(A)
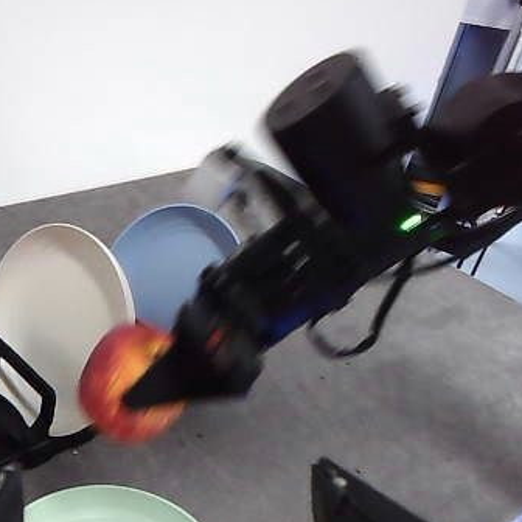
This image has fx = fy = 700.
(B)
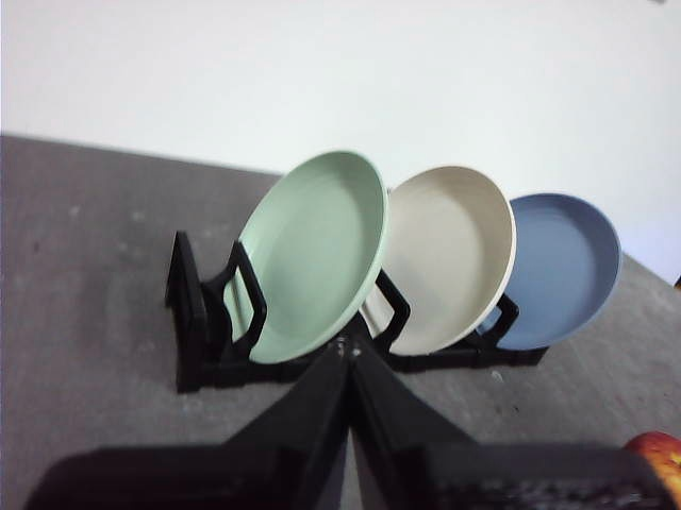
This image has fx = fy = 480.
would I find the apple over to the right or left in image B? Right
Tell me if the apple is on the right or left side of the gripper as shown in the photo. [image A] Left
